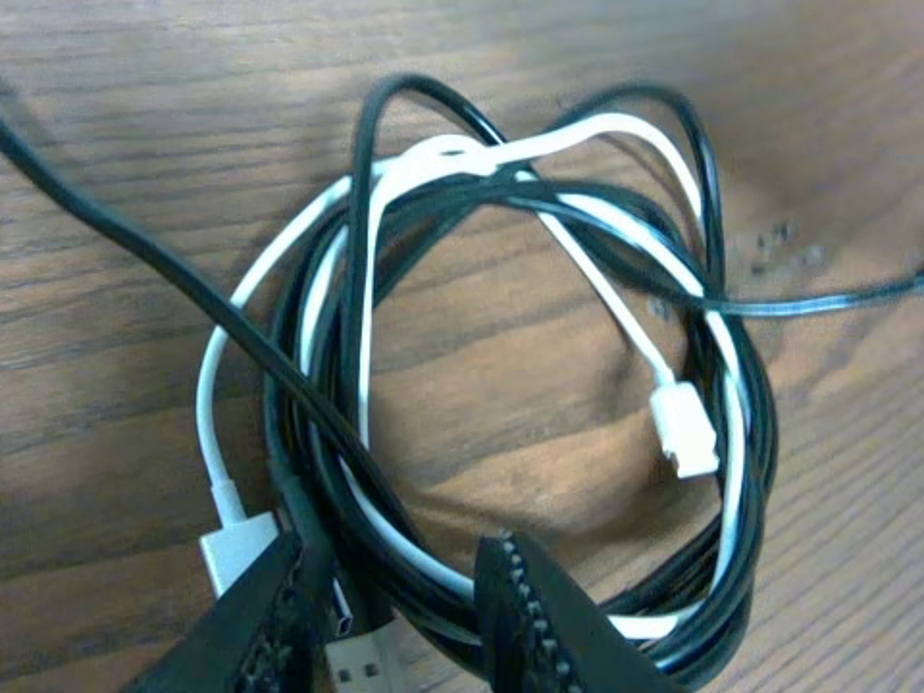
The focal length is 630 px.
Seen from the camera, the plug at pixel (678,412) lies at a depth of 151 mm.
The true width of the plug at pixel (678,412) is 12 mm.
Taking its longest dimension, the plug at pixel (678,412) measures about 23 mm.
